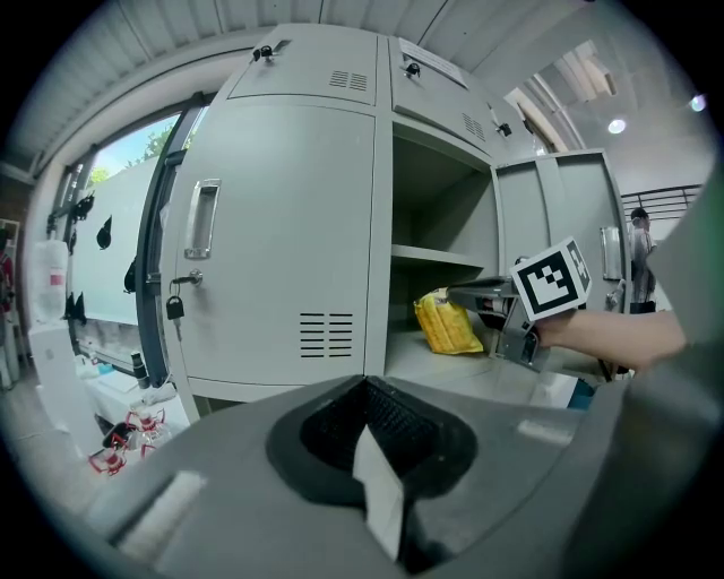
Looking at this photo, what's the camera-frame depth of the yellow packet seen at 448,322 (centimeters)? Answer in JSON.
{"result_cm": 28.6}
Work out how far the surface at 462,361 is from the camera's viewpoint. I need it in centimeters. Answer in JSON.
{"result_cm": 29.6}
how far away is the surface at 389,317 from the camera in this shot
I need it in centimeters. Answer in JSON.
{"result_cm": 66.6}
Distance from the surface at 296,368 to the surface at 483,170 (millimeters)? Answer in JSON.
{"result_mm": 520}
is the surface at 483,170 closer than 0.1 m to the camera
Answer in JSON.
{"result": false}
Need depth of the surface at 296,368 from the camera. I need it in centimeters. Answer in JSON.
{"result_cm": 20.1}
